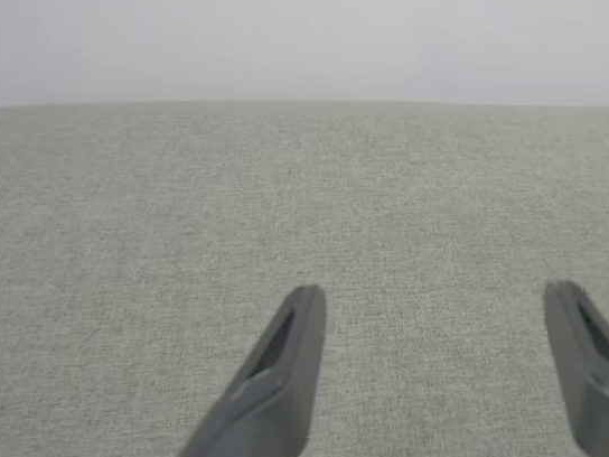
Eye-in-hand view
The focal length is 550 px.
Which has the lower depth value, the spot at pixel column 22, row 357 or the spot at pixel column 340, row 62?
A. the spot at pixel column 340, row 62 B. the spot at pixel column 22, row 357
B
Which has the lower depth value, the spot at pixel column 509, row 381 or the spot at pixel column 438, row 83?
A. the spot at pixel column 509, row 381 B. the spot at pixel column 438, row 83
A
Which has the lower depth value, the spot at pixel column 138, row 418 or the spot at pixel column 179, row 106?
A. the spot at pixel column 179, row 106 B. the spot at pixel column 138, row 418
B
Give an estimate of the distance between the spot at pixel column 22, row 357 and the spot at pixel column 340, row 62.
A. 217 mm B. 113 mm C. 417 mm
C
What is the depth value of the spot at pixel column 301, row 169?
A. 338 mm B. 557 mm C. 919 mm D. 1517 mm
A
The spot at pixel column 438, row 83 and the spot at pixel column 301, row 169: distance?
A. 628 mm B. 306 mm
B
